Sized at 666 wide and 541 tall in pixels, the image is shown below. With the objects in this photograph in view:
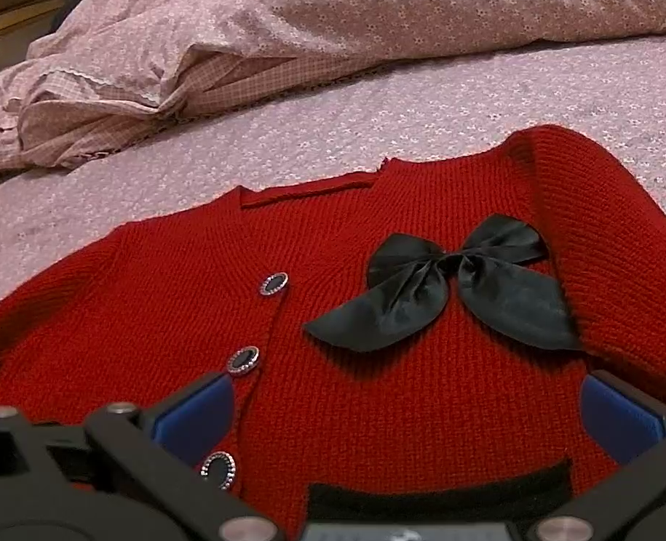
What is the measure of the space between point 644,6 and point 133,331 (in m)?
0.78

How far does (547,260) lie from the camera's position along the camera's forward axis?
31.3 centimetres

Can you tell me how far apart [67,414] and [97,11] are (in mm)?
1305

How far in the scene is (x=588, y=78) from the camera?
1.869 feet

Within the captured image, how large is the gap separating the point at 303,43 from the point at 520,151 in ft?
1.46

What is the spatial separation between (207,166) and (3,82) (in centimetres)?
64.6

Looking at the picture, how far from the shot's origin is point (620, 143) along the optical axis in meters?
0.42

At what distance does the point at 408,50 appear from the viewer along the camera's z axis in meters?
0.73

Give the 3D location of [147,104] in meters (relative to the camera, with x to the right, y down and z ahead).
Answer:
(-0.296, -0.253, 0.786)

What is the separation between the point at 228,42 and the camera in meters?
0.71

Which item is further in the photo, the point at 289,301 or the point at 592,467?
the point at 289,301

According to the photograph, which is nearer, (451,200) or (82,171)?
(451,200)

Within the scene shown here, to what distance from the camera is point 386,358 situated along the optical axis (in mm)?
286

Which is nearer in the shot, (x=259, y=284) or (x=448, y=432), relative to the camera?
(x=448, y=432)

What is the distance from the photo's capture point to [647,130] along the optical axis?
1.398ft

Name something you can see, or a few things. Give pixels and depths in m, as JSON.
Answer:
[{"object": "cardigan", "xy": [415, 365], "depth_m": 0.276}]

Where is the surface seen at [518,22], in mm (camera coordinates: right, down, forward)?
(255, -351, 677)

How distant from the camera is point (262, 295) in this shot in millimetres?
360
